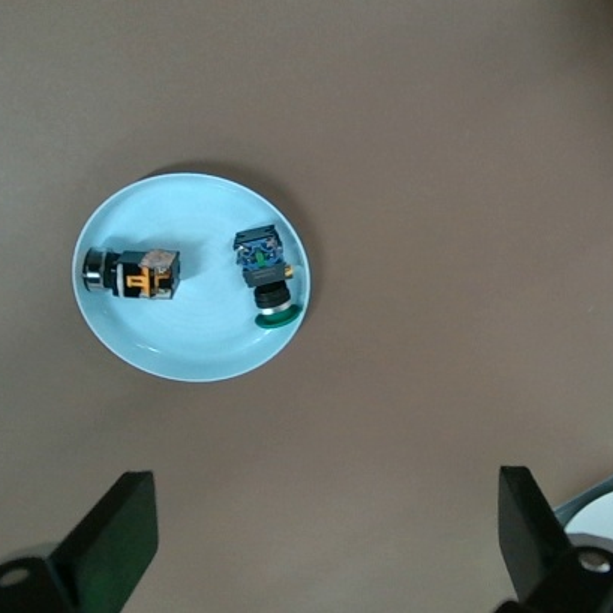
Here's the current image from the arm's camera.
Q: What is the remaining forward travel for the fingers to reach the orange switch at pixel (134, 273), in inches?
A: 11.1 in.
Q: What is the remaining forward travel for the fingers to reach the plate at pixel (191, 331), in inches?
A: 13.3 in.
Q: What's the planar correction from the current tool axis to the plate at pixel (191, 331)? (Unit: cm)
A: Left: 14.3 cm; down: 3.0 cm.
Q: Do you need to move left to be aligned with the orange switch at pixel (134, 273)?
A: Yes.
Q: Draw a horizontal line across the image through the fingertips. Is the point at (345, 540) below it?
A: Yes.
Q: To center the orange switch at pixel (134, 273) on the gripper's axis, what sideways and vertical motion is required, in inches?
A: Left: 6.6 in; up: 1.1 in.
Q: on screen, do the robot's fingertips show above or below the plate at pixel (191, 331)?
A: Below.
